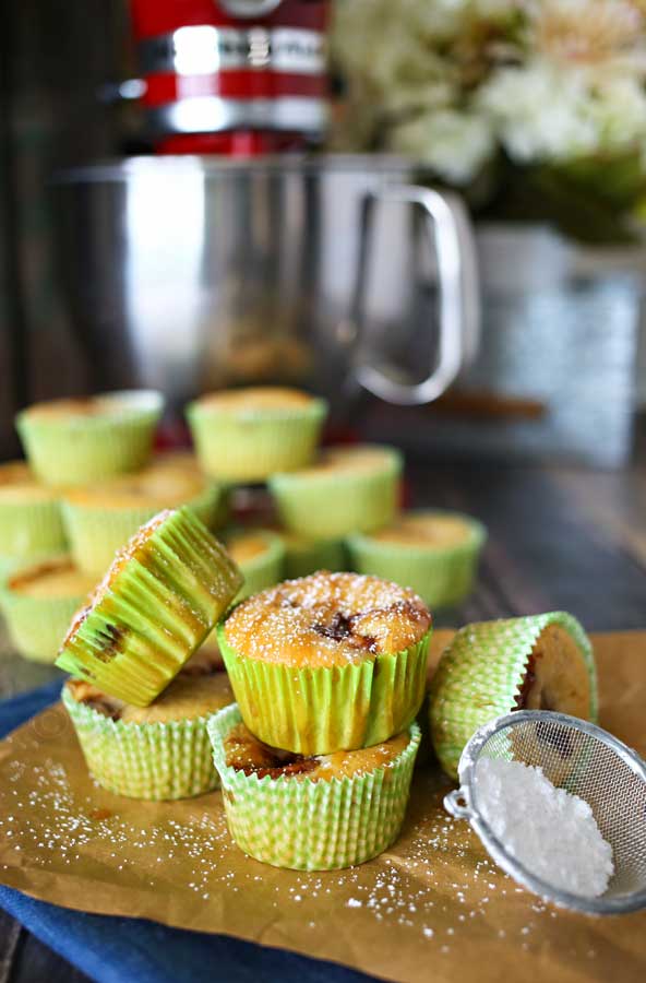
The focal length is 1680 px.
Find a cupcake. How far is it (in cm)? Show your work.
Position in the image: (327, 662)
Opposite edges: (229, 675), (426, 649)
Span in pixels = √((426 − 229)² + (675 − 649)²) = 199 px
Real span ≈ 7.0 cm
Depth = focal length × real span / span in pixels = 1680 × 7.0 / 199 = 59.1 cm
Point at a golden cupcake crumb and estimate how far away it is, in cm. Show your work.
Position in the image: (327, 622)
Opposite edges: (225, 628), (428, 613)
Span in pixels = √((428 − 225)² + (628 − 613)²) = 204 px
Real span ≈ 7.4 cm
Depth = focal length × real span / span in pixels = 1680 × 7.4 / 204 = 60.9 cm
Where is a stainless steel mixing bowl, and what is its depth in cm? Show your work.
Position in the image: (267, 274)
Opposite edges: (61, 258), (477, 297)
Span in pixels = √((477 − 61)² + (297 − 258)²) = 418 px
Real span ≈ 23.5 cm
Depth = focal length × real span / span in pixels = 1680 × 23.5 / 418 = 94.4 cm
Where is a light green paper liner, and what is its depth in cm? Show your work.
Position in the image: (312, 808)
Opposite edges: (223, 797), (402, 819)
Span in pixels = √((402 − 223)² + (819 − 797)²) = 180 px
Real span ≈ 6.2 cm
Depth = focal length × real span / span in pixels = 1680 × 6.2 / 180 = 57.9 cm
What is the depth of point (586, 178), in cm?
120.6
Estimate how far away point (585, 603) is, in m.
0.923
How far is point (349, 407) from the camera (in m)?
1.009
